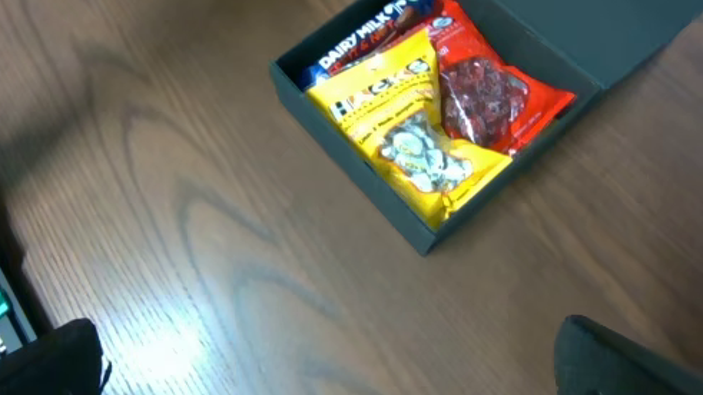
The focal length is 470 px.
Which is nearest the camera out of the point at (x=212, y=16) and the point at (x=83, y=298)?
=> point at (x=83, y=298)
What's the distance from my viewpoint to the point at (x=161, y=96)? Measure in cm.
=> 46.6
Range to the point at (x=275, y=145)? Measure in cm.
=> 44.8
